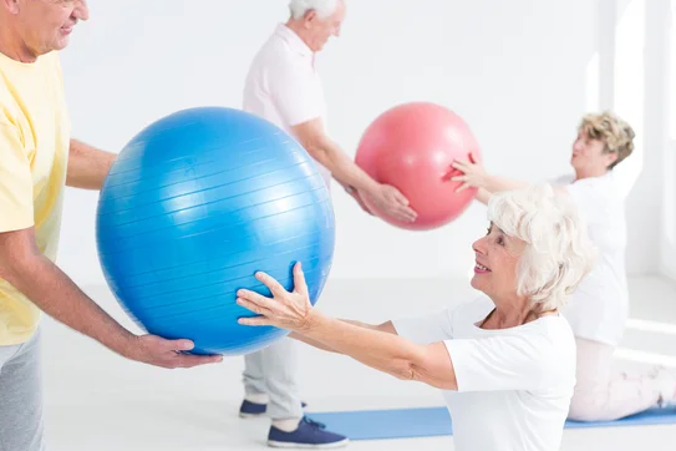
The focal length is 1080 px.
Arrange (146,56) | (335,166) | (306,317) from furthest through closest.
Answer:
(146,56) > (335,166) > (306,317)

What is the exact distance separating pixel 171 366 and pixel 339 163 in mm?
1782

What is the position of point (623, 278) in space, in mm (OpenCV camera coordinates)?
(1048, 195, 3966)

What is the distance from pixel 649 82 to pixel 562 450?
406cm

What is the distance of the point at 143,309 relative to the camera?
2.00 m

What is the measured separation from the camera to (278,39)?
375 centimetres

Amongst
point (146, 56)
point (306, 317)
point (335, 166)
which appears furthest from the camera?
point (146, 56)

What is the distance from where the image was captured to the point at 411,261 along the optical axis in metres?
7.05

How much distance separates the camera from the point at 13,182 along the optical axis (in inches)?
73.6

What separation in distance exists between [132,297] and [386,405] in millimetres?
2233

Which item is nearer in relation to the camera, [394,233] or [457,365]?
[457,365]

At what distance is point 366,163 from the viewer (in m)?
3.84

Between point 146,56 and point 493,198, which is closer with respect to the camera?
point 493,198

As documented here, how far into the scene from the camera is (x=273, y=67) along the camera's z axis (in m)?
3.71

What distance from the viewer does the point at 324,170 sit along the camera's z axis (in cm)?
379

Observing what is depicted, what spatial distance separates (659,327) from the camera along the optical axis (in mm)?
5491

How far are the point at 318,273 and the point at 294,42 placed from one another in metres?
1.84

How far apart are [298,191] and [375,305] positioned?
412 centimetres

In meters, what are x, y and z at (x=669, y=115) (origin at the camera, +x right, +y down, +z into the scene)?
(2.12, -0.71, 6.92)

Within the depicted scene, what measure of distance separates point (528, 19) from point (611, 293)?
11.7ft

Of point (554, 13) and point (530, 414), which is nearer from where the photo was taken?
point (530, 414)

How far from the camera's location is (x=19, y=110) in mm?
1912

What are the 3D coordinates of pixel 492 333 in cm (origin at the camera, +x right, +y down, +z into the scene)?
(31, 22, 219)
